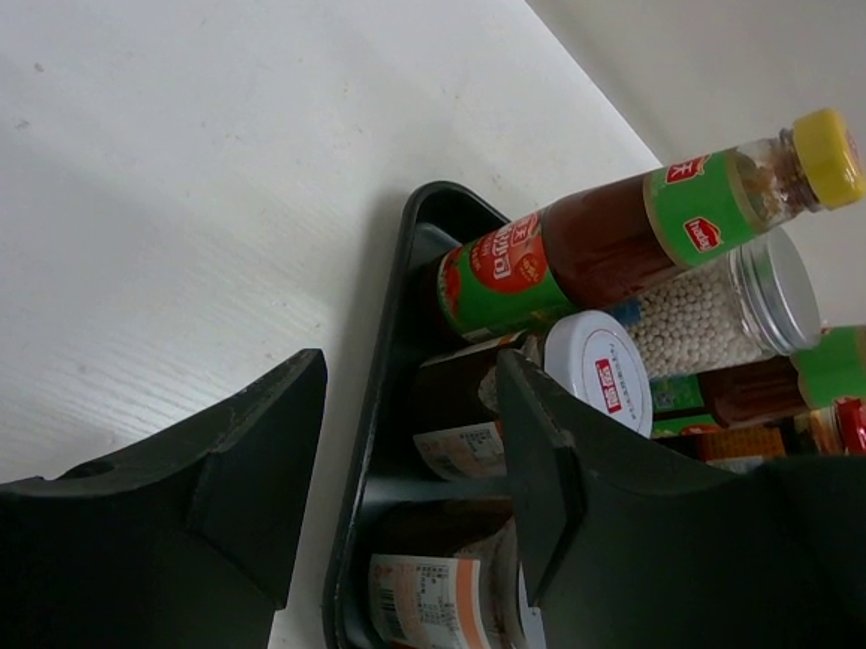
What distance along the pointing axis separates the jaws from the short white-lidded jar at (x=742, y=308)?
Looks like 0.070 metres.
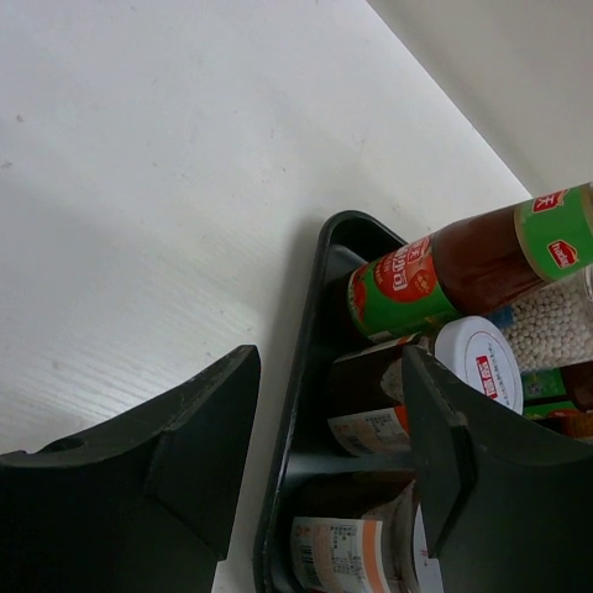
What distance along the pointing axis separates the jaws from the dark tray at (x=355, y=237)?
Looks like 0.159 metres.
